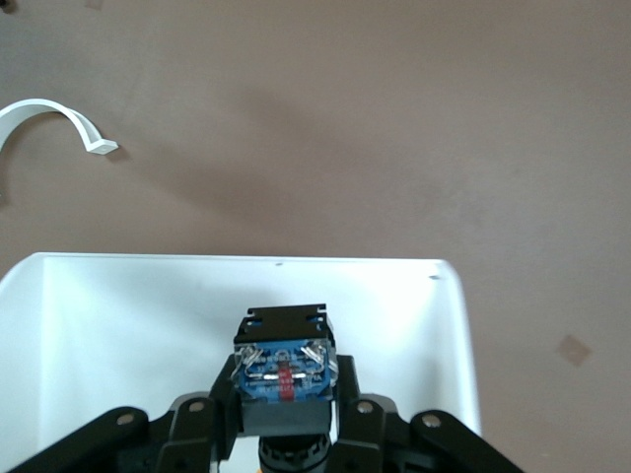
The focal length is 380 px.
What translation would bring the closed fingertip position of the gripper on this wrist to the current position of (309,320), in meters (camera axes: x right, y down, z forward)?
(0.007, -0.027, -0.012)

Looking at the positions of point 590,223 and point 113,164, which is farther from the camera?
point 113,164

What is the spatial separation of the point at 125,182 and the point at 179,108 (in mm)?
112

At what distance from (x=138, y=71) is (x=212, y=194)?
182mm

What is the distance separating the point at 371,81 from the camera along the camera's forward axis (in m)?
0.431

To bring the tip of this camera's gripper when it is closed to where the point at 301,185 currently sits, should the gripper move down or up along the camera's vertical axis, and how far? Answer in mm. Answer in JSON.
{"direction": "up", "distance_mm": 120}

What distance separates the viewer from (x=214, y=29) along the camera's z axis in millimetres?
455

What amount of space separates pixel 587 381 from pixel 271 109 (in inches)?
17.95

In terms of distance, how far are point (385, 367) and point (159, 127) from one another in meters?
0.374

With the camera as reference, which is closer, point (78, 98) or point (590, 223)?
point (590, 223)

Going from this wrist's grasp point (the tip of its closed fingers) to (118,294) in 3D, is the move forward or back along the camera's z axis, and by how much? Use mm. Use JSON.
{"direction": "forward", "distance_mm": 147}

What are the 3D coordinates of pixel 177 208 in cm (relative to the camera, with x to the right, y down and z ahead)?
(-16.7, -3.5, 45.5)

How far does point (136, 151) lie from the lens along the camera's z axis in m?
0.463

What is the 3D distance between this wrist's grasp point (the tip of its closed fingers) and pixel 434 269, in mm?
191

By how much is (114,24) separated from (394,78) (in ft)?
1.157

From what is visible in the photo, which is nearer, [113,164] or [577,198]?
[577,198]

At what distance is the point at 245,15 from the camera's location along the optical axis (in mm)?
451

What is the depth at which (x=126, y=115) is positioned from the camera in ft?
1.526

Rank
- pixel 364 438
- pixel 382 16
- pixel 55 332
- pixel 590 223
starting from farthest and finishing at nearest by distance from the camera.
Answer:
pixel 382 16 → pixel 590 223 → pixel 55 332 → pixel 364 438

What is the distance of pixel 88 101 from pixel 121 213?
14.8cm

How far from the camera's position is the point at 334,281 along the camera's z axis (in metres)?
0.310

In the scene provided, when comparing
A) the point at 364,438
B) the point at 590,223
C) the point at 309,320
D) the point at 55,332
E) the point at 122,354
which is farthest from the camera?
the point at 590,223

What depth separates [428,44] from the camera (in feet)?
1.392

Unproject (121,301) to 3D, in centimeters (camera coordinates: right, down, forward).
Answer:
(-16.2, 5.2, 31.3)

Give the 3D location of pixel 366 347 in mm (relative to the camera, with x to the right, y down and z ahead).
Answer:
(43, 97, 336)

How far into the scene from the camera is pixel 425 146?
42.3 cm

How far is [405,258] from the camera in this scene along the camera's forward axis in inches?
16.68
